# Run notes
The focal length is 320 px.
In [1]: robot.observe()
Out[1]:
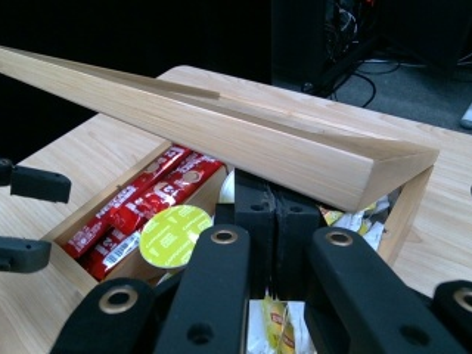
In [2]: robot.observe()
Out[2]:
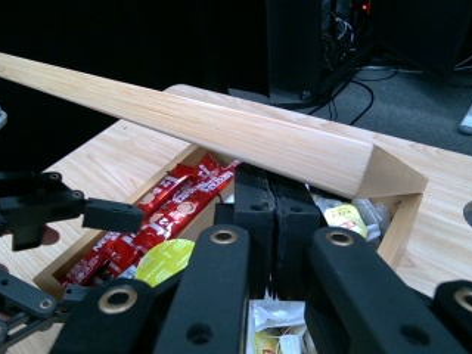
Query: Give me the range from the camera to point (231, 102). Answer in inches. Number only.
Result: 21.8
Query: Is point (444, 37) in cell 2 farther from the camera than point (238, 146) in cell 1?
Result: Yes.
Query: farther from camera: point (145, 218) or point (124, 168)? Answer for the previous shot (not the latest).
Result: point (124, 168)
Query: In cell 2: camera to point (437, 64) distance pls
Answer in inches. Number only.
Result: 56.2
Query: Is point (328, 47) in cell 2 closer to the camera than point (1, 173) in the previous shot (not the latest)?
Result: No.
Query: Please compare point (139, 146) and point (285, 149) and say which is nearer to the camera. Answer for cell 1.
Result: point (285, 149)
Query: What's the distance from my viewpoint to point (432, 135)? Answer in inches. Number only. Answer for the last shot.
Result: 53.9
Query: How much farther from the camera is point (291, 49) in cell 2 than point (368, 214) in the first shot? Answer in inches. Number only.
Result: 51.3
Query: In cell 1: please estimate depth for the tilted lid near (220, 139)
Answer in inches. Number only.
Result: 3.6
